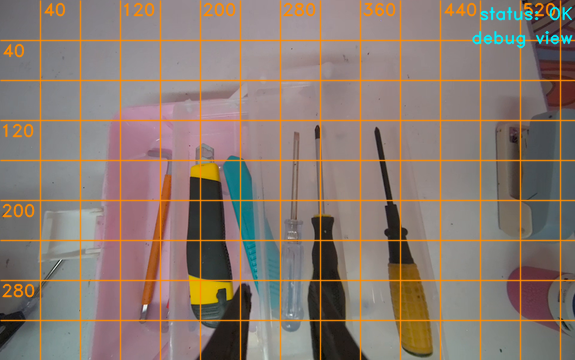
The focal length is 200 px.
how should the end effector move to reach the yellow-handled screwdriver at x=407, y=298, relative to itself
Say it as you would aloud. Ten centimetres to the right, five centimetres down, three centimetres forward.
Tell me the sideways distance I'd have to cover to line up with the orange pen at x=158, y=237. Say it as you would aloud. Sixteen centimetres to the left.
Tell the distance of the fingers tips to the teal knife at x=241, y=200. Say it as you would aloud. Twelve centimetres.
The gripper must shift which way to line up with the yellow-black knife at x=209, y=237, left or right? Left.
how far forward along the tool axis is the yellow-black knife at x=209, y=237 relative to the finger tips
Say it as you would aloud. Nine centimetres.
